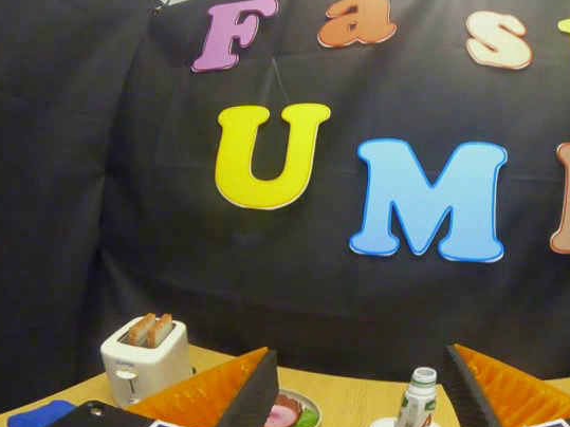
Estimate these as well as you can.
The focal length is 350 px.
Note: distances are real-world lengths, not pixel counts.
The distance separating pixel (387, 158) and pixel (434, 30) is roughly 44.7 cm.
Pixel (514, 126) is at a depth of 65.5 cm.
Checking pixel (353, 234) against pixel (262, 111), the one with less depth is pixel (353, 234).
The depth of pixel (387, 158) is 76.3 cm.
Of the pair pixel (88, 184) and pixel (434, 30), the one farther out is pixel (88, 184).
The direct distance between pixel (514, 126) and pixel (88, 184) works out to 128.6 cm.
